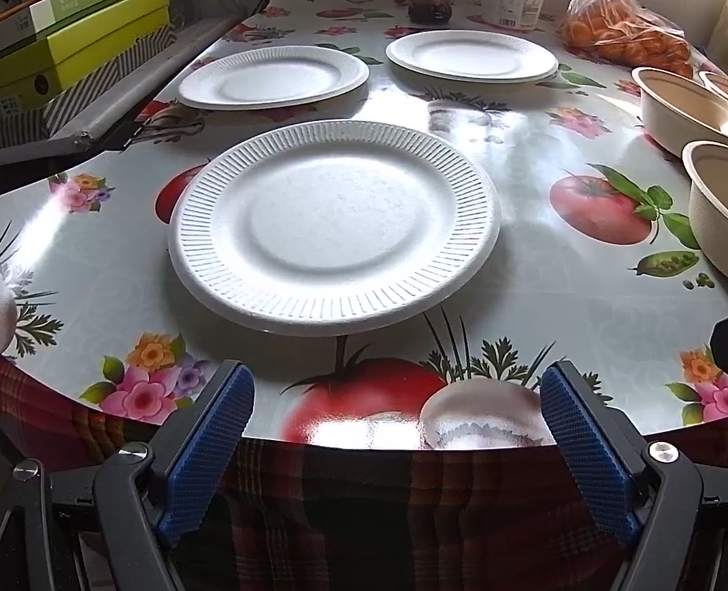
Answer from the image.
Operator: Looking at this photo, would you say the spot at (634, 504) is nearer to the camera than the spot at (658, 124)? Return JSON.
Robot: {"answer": true}
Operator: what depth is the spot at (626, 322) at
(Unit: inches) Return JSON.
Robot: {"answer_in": 6.6}
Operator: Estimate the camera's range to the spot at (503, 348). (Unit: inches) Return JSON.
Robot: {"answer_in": 6.5}
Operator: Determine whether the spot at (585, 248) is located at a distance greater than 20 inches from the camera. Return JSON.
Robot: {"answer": false}
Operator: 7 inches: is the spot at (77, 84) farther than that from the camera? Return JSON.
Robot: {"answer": true}
